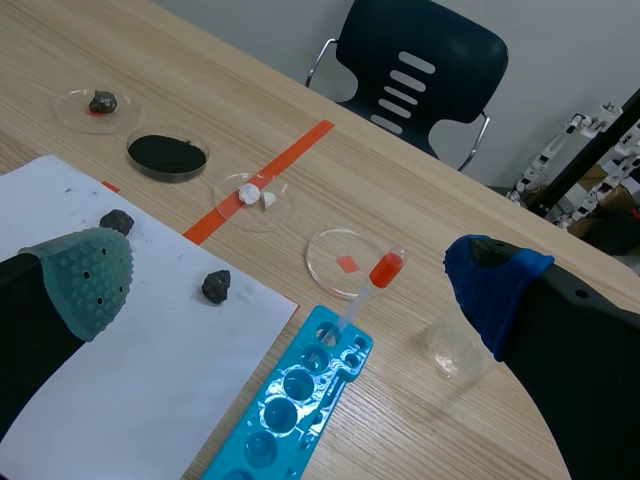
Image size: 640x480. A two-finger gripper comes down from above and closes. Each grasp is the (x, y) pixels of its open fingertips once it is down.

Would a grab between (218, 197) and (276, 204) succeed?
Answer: No

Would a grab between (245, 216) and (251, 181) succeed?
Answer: Yes

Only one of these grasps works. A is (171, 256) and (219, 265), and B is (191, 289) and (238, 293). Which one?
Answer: B

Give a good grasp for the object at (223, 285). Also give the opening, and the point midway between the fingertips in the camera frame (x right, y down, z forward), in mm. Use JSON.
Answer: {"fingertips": [[190, 285], [239, 293]], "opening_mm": 43, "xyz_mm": [-98, 46, 347]}

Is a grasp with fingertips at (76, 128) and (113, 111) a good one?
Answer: No

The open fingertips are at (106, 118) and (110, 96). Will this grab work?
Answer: Yes

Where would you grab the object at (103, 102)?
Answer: [[84, 114], [120, 99]]

